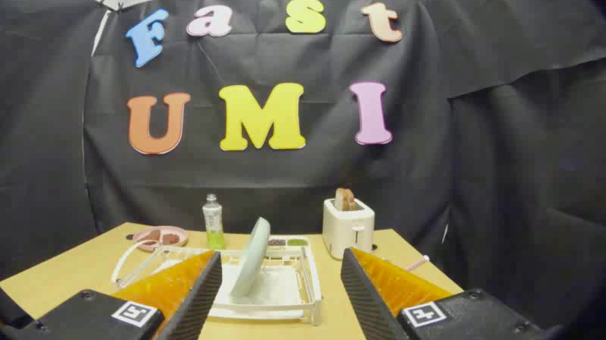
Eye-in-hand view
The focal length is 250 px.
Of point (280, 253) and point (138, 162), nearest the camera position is point (280, 253).
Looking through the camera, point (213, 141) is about 97.3 centimeters away.
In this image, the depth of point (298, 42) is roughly 97.3 centimeters.
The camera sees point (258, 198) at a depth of 100.1 centimeters.
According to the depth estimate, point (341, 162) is 101.8 centimeters from the camera.
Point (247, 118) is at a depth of 98.1 centimeters.
